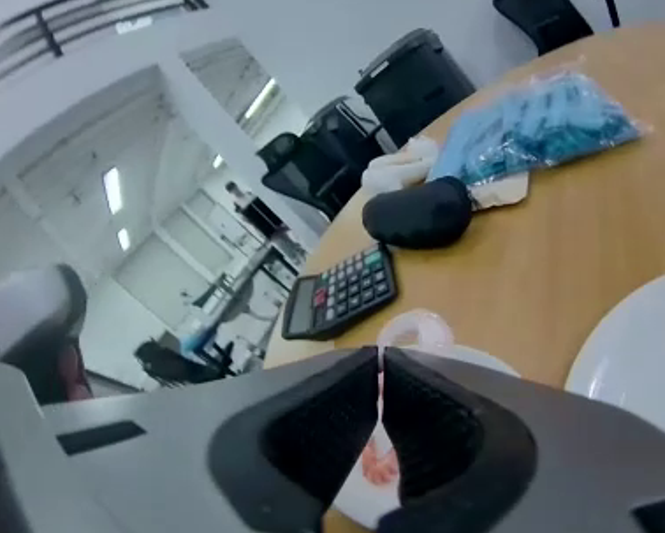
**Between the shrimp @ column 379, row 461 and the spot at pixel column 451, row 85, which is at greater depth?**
Looks like the spot at pixel column 451, row 85.

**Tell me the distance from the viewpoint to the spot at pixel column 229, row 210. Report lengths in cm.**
Around 502.7 cm.

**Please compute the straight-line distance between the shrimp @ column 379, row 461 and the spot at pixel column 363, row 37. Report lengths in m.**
Around 2.331 m.

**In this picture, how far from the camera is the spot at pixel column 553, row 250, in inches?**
I'd say 6.4 in.

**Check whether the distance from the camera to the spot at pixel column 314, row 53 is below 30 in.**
No

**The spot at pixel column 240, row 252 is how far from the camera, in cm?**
It's about 527.6 cm away.

